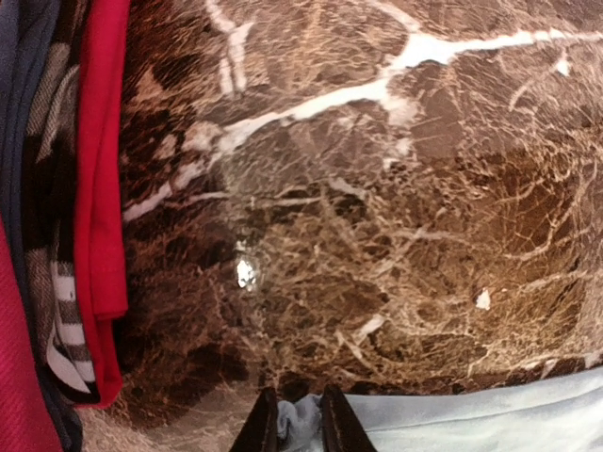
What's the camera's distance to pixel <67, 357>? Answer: 82 millimeters
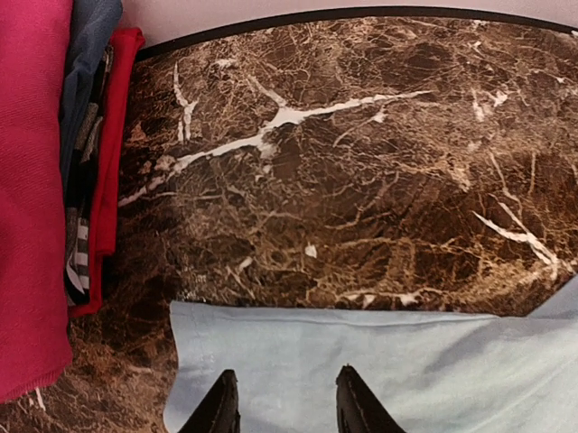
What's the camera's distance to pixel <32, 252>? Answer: 102 millimeters
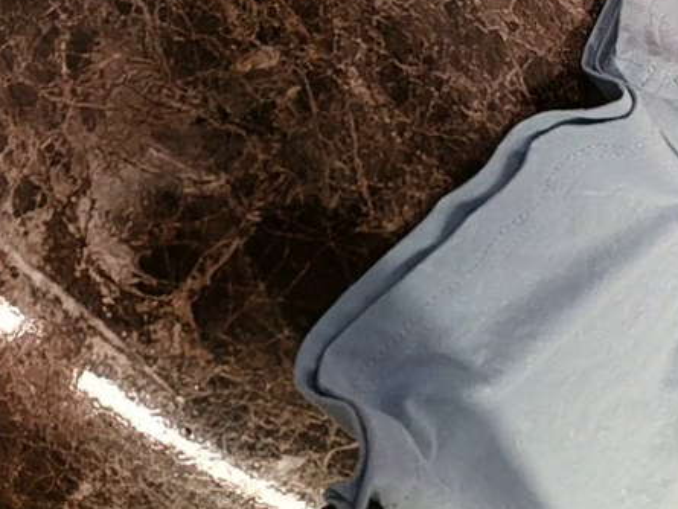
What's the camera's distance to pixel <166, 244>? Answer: 131 millimeters
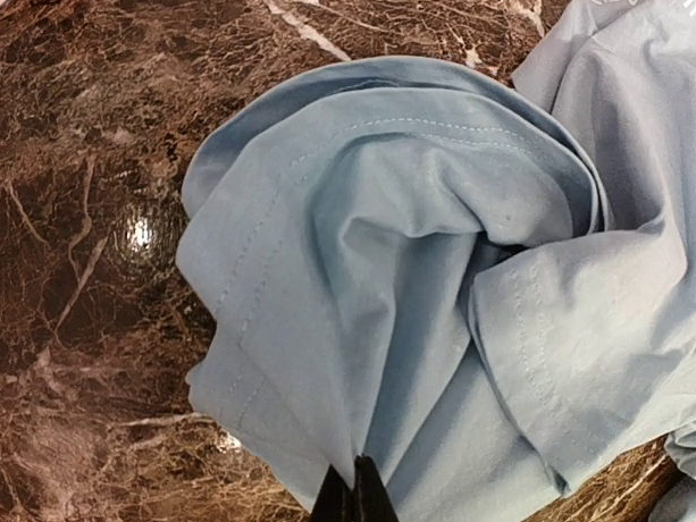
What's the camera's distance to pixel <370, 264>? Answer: 136 millimeters
